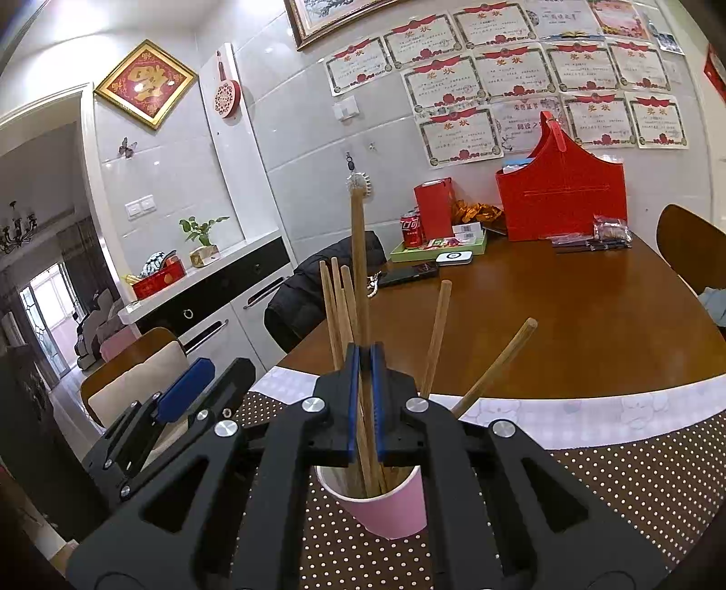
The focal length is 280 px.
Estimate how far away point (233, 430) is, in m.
0.066
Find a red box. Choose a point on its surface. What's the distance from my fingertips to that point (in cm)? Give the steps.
Where the fingertips would meet: pixel (366, 357), depth ≈ 12.9 cm
Red box: pixel (434, 197), depth ≈ 87.3 cm
Forward = object depth - fingertip depth = 87.3 - 12.9 = 74.4 cm
Right of the fingertips ≈ 23.0 cm
Down from the fingertips ≈ -30.5 cm
Distance = √(forward² + right² + down²) = √(74.4² + 23.0² + (-30.5)²) = 83.6 cm
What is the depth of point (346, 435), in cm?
7.2
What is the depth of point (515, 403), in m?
0.275
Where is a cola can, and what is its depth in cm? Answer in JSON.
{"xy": [412, 230], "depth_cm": 91.5}
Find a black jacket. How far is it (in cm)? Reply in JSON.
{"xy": [296, 308], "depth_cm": 70.2}
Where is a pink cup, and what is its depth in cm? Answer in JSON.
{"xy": [394, 515], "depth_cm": 15.3}
